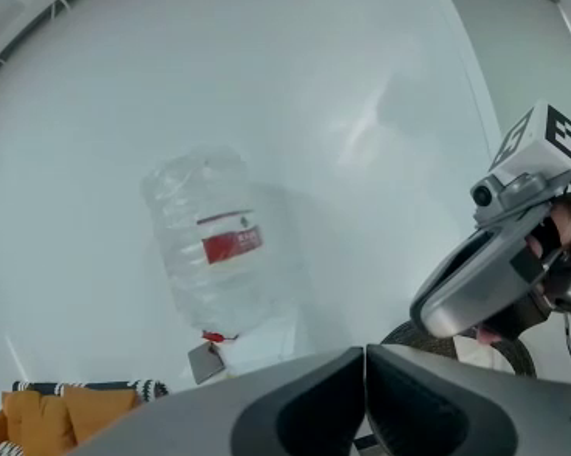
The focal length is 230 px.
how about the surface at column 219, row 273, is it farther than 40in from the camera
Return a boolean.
False
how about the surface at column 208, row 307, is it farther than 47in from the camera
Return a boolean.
False
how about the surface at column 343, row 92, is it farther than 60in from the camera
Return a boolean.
False
